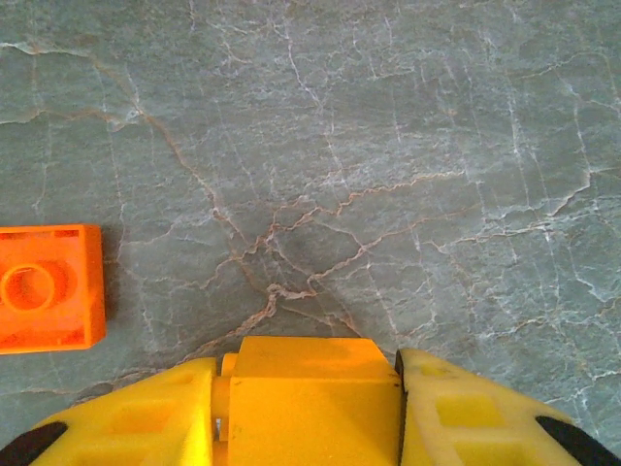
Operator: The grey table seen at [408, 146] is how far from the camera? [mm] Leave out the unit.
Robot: 115
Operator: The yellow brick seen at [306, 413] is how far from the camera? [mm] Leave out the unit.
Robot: 79
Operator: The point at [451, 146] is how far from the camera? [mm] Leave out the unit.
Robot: 117
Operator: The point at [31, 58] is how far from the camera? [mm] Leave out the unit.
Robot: 107
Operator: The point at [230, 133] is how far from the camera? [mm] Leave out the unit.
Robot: 111
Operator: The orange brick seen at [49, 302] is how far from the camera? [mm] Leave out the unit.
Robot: 96
